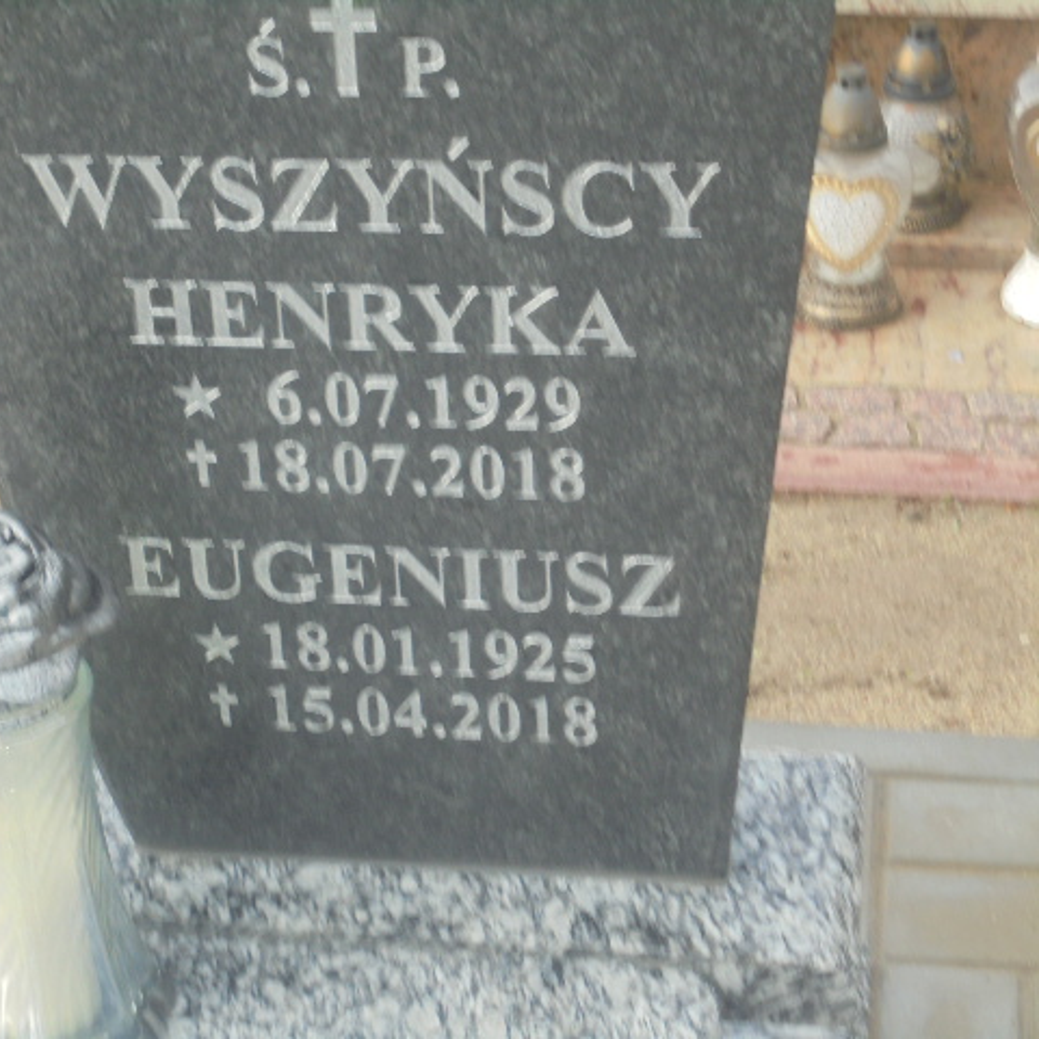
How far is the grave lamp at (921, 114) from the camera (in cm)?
284.0
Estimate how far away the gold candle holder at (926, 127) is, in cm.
284.0
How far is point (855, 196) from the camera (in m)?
2.663
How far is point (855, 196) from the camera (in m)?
2.663
